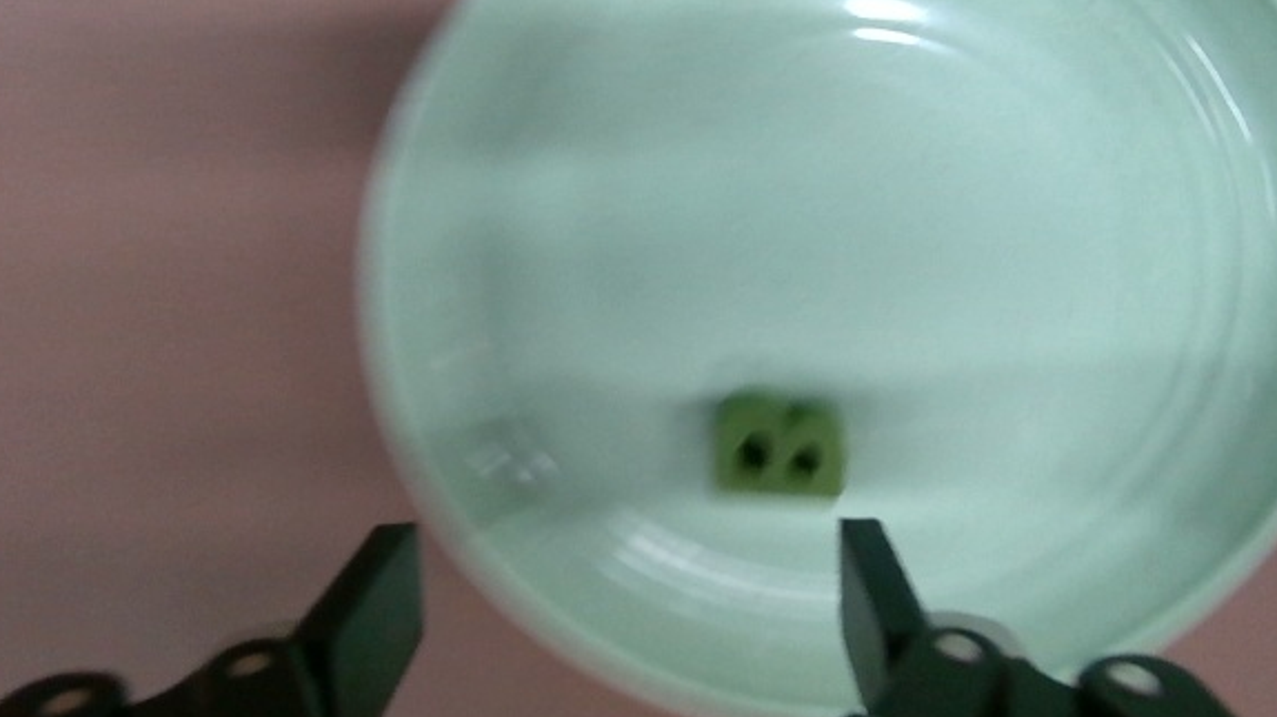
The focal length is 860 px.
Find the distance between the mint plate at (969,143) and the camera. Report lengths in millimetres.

181 millimetres

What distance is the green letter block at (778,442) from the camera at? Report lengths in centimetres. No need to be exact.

20 centimetres

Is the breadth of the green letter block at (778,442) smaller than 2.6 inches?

Yes

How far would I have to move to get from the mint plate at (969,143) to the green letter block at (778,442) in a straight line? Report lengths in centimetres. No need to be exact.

8 centimetres

